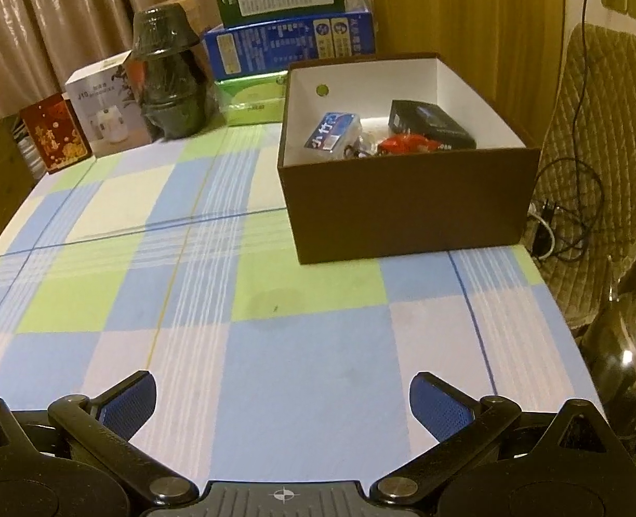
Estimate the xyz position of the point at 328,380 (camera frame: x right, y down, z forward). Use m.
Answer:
(0.010, 0.098, 0.303)

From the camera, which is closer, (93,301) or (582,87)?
(93,301)

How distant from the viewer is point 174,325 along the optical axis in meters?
0.36

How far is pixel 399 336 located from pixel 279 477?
0.505 feet

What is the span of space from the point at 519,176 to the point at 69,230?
61.5 centimetres

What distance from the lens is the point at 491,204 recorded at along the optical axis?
35.4cm

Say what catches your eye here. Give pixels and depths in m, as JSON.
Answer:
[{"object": "brown cardboard box", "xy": [409, 203], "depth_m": 0.353}, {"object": "black box", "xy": [433, 123], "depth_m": 0.494}, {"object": "blue-and-white packet", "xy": [333, 130], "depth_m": 0.525}]

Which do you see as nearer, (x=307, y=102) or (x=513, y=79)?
(x=307, y=102)

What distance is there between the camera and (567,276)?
2.486 ft

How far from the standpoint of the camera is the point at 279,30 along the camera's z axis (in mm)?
561

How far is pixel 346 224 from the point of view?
1.210ft

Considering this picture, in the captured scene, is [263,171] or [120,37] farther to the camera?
[120,37]

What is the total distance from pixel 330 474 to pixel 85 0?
1.84 m

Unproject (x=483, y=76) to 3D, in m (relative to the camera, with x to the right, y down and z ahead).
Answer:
(0.412, -0.447, 0.819)

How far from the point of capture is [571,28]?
2.264 ft

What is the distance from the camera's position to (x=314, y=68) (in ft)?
1.89

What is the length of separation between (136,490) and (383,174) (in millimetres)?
314

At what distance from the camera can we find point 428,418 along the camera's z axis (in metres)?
0.11
